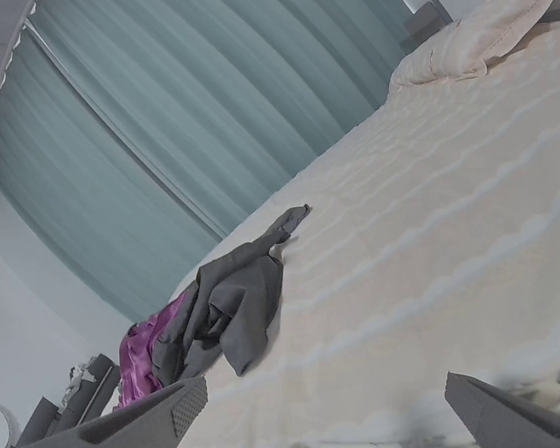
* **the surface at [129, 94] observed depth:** 144.6 centimeters
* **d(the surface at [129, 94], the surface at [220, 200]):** 90.7 centimeters
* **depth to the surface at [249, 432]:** 18.3 centimeters
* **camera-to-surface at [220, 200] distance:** 166.4 centimeters
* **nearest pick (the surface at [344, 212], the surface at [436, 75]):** the surface at [344, 212]
